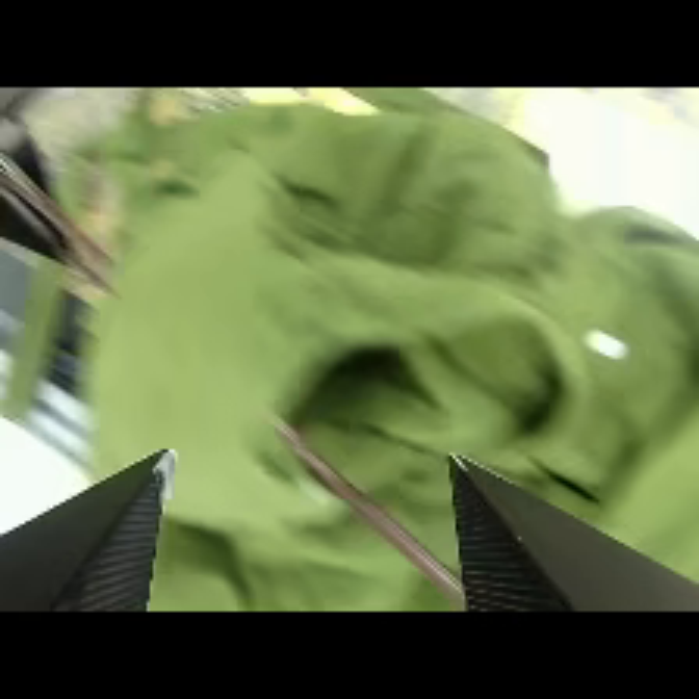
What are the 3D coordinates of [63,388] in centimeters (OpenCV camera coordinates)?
(-19.4, 0.0, 58.0)

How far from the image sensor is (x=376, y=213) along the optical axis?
443 mm

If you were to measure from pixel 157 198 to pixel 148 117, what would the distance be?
3.12 inches

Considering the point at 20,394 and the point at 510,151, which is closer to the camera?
the point at 510,151

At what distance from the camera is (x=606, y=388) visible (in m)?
0.414

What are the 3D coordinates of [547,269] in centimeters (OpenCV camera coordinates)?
(13.3, -6.4, 39.1)

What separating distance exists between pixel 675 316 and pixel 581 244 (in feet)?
0.224

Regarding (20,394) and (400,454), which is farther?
(20,394)

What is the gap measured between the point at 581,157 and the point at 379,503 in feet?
0.928

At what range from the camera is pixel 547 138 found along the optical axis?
1.569 feet

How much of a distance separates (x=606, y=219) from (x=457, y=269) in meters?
0.122

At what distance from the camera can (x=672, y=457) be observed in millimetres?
402

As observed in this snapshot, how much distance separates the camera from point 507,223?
1.276ft

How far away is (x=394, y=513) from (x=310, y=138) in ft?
0.863

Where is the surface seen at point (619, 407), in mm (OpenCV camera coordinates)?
(184, 11, 416)

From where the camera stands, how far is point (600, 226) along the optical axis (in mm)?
445

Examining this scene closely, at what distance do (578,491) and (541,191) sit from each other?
0.171 metres

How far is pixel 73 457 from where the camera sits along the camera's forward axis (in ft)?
1.880

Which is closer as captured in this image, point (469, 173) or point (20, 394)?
point (469, 173)

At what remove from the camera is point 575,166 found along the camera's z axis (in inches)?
18.62

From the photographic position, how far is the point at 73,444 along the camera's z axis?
1.886ft
